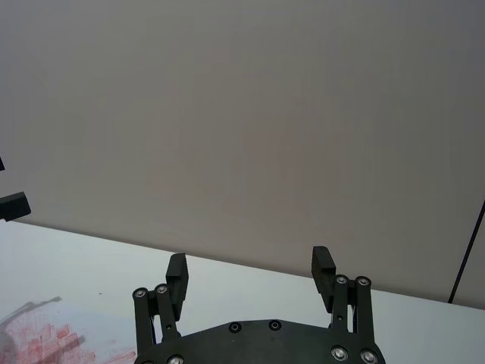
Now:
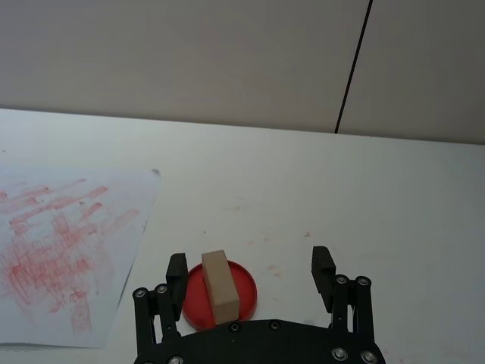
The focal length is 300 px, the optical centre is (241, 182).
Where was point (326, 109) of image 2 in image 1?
[439, 277]
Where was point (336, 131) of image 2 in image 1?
[449, 300]
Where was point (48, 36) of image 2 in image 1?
[157, 186]
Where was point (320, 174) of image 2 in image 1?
out of view
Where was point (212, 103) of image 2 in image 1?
[305, 257]
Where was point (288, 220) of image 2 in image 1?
out of view
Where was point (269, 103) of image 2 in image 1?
[369, 263]
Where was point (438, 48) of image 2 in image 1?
out of view
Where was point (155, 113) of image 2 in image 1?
[243, 259]
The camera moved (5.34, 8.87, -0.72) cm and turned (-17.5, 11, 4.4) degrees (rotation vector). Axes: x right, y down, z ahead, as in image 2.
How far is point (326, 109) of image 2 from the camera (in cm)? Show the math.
Match in image 1: (439, 277)
Lens distortion: small
Corrected for the turn = (439, 277) rotated by (17.5, -11, -4.4) degrees = (361, 167)
Disparity in y = 167 - 109 = 58 px
Pixels from centre = 167 - 182 = -15 px
Depth = (focal length · move down - pixels from centre · move ahead) / disparity = (300 · 8.87 - (-15) · (-0.72)) / 58 = (2661 - 10.8) / 58 = 2650.2 / 58 = 45.7 cm
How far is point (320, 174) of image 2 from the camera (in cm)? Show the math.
Match in image 1: out of view, so can't triangulate
Depth ≈ 39.5 cm
